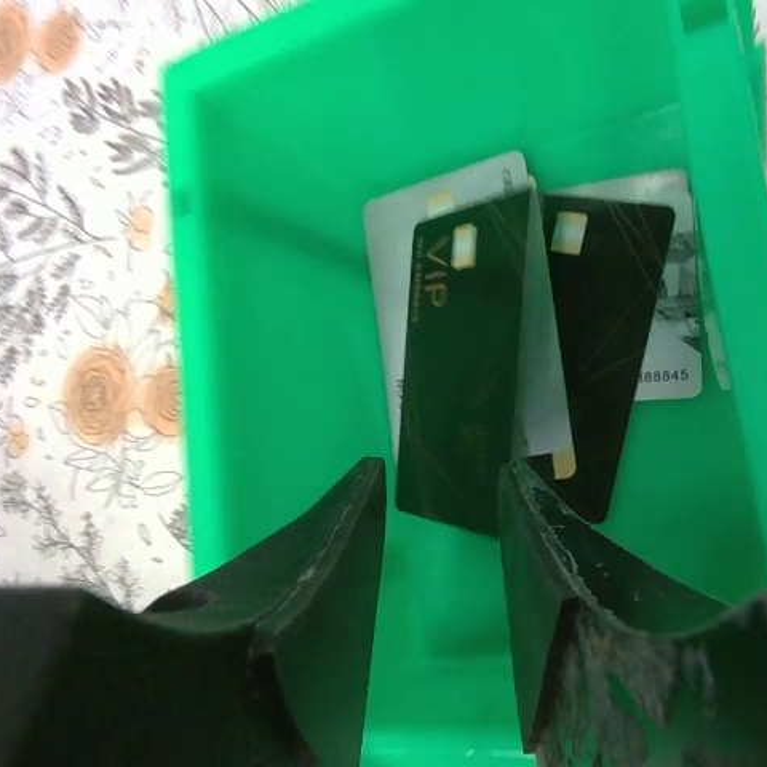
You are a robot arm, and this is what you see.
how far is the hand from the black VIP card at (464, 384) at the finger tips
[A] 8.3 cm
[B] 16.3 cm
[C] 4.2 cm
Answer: [C] 4.2 cm
